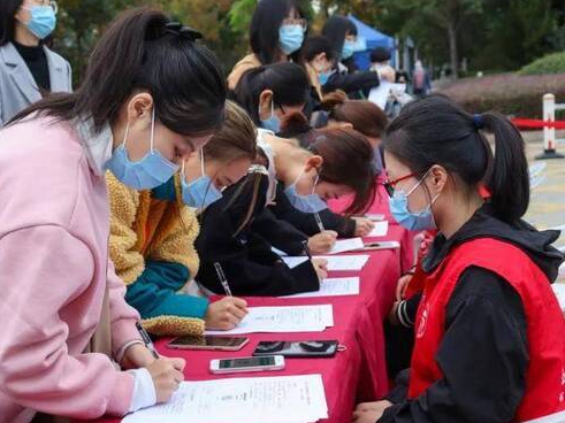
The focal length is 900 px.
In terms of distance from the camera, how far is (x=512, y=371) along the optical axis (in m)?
1.81

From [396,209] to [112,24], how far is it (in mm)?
941

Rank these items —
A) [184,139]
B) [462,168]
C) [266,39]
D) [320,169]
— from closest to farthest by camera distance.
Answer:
[184,139], [462,168], [320,169], [266,39]

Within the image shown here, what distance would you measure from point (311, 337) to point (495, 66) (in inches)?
1191

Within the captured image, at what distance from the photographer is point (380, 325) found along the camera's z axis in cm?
280

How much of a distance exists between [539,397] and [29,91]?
294 centimetres

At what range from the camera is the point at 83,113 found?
1.58 metres

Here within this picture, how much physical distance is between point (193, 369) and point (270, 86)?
209cm

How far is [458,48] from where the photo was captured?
34220mm

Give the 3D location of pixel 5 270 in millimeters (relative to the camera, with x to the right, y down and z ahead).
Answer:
(-424, 91, 1364)

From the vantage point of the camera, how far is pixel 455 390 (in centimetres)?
184

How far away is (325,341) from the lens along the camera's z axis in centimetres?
214

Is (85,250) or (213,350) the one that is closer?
(85,250)

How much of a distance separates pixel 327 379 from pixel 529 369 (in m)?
0.42

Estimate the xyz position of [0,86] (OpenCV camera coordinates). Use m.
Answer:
(-1.27, -0.56, 4.03)

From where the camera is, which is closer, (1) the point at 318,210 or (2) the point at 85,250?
(2) the point at 85,250

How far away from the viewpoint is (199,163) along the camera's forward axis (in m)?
2.37

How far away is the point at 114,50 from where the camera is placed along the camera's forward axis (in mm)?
1612

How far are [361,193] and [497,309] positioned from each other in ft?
5.80

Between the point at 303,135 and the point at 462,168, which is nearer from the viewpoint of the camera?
the point at 462,168

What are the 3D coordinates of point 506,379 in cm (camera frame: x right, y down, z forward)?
(45, 34, 181)

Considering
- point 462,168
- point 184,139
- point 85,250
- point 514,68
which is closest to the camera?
point 85,250

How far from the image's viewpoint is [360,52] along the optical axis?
31.9 ft
